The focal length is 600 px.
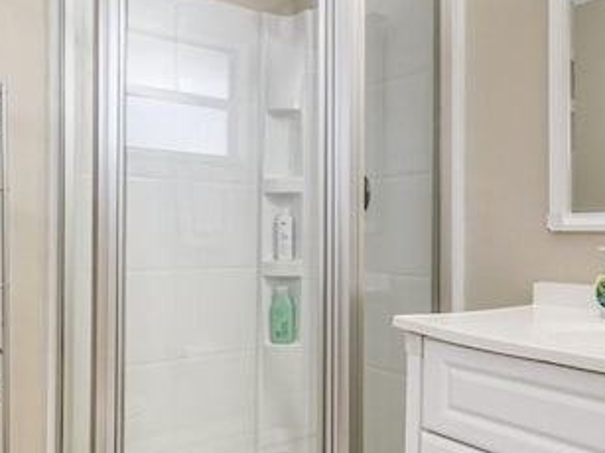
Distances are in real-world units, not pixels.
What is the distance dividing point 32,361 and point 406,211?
4.35 feet

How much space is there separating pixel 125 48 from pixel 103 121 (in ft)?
0.74

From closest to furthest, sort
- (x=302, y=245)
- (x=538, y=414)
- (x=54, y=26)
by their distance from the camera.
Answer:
(x=538, y=414)
(x=302, y=245)
(x=54, y=26)

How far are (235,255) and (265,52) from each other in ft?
2.16

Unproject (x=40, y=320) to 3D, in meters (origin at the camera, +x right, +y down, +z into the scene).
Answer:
(-0.86, 0.32, 2.06)

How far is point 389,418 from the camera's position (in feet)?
5.53

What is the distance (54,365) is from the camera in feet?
6.75

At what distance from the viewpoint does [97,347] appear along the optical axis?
170 cm

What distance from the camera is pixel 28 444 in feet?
6.66

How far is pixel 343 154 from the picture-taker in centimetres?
162

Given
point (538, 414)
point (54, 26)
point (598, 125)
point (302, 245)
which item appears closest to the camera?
point (538, 414)

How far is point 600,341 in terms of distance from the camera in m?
1.11

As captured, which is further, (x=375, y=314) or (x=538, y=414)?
(x=375, y=314)

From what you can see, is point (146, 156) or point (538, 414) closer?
point (538, 414)

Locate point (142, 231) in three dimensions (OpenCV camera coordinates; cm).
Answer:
(-46, 2, 183)

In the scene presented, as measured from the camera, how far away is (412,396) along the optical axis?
4.06 ft

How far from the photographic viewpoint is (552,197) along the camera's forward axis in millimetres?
1551

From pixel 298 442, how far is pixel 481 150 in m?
1.04

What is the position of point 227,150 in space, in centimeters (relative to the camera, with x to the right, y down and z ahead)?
(-23, -24, 201)

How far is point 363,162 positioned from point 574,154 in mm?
564

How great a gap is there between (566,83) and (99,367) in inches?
58.5

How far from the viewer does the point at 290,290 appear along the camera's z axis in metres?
1.89

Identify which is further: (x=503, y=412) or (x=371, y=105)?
(x=371, y=105)
